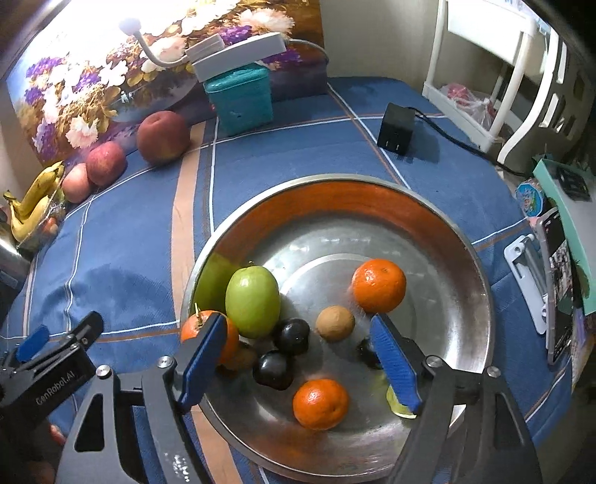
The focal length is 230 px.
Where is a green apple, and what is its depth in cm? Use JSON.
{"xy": [252, 302], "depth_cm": 14.3}
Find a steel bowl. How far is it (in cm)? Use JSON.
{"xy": [335, 182], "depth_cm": 18.6}
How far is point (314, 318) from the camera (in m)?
0.171
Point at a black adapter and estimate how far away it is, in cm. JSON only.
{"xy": [395, 130], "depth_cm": 21.5}
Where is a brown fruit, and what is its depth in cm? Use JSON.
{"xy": [335, 323], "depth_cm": 14.7}
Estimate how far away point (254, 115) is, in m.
0.259
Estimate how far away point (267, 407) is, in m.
0.141
